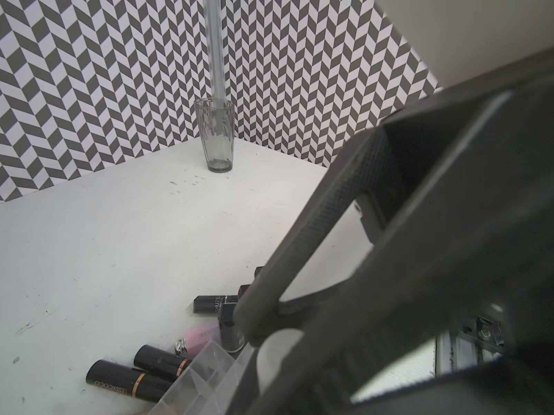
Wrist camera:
Query: So how far away from us is the spot at pixel column 181, row 343 in this picture? Answer in a sentence.
Result: The spot at pixel column 181, row 343 has a depth from the camera of 9.8 inches.
Query: What's the camera's distance to the spot at pixel column 14, row 352? Answer in a sentence.
Result: The depth of the spot at pixel column 14, row 352 is 9.4 inches.
Query: depth of the spot at pixel column 131, row 146
Answer in a sentence.
Result: The spot at pixel column 131, row 146 appears at a camera distance of 23.5 inches.
